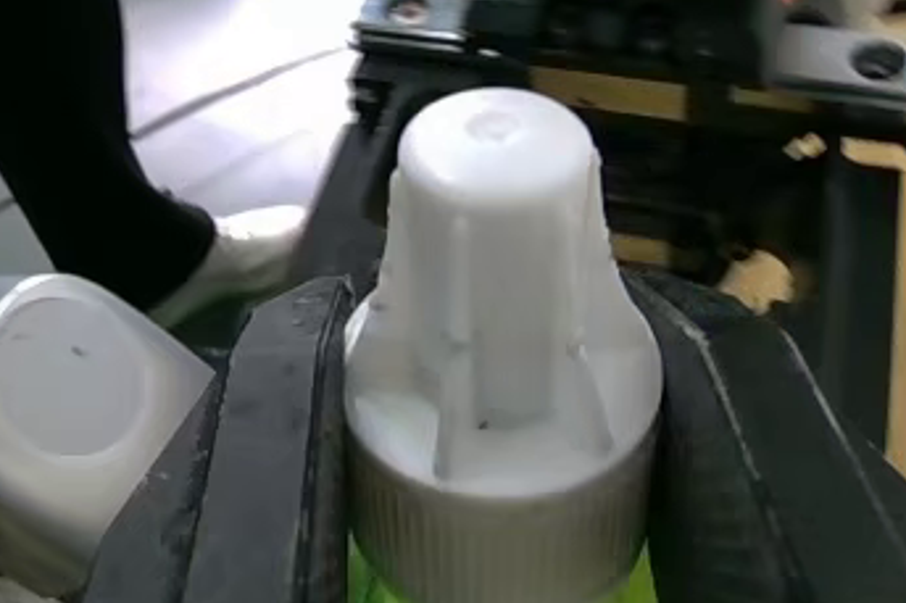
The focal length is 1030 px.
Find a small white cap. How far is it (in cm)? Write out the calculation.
Location: (499, 348)
Opposite edges: (348, 362), (659, 362)
Size in the image = 659 - 348 = 311 px
Real size ≈ 2.4 cm
Distance = focal length × real size / size in the image = 1030 × 2.4 / 311 = 7.9 cm
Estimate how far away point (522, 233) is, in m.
0.072
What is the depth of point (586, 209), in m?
0.074
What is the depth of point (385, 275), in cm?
8.3
